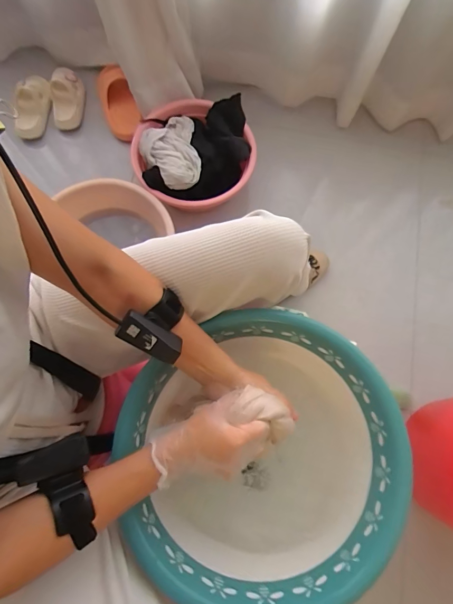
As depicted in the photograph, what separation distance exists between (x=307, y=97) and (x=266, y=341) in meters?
0.805

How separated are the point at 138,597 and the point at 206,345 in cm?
28.8

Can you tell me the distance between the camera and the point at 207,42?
941 millimetres

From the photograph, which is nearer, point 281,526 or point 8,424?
point 8,424

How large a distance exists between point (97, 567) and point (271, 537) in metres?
0.245

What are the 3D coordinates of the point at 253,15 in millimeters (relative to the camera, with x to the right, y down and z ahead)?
(63, -681, 849)

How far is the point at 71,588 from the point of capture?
390 mm

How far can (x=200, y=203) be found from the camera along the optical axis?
0.845 meters

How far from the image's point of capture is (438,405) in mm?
765

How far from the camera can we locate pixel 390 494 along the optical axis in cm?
46.1

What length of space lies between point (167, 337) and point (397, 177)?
994 mm

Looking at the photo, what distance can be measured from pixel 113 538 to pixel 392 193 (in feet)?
3.630

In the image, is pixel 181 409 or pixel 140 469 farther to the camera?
pixel 181 409

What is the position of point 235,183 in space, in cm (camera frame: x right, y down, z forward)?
(2.1, -28.5, 86.1)

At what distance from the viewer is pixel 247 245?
0.451 m

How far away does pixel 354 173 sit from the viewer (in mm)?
1082

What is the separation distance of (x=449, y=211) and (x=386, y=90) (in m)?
0.409

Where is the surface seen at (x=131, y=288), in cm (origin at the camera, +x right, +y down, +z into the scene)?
(-10.7, -1.6, 40.4)

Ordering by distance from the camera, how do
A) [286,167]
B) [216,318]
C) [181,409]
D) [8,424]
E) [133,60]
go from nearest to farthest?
[8,424] < [216,318] < [181,409] < [133,60] < [286,167]

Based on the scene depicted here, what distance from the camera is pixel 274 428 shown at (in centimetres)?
43.1

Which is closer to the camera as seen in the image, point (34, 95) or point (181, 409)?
point (181, 409)

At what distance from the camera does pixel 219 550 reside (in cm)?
50.1

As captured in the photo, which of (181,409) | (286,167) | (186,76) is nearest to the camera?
(181,409)
